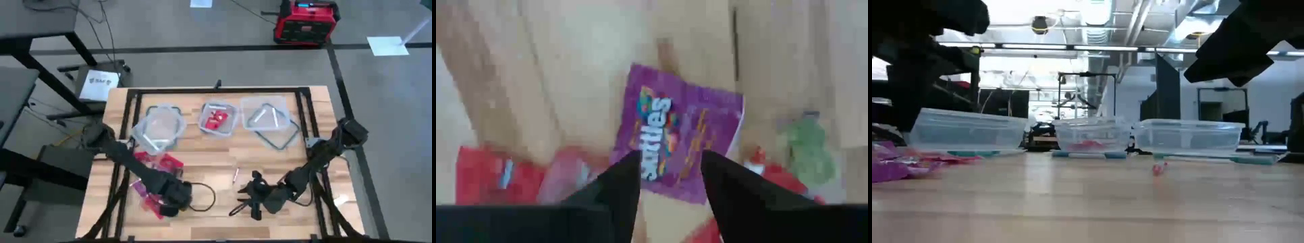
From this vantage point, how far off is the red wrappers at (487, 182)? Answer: Approx. 154 mm.
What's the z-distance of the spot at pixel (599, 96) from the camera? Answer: Approx. 141 mm.
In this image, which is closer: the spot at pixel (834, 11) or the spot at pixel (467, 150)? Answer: The spot at pixel (834, 11).
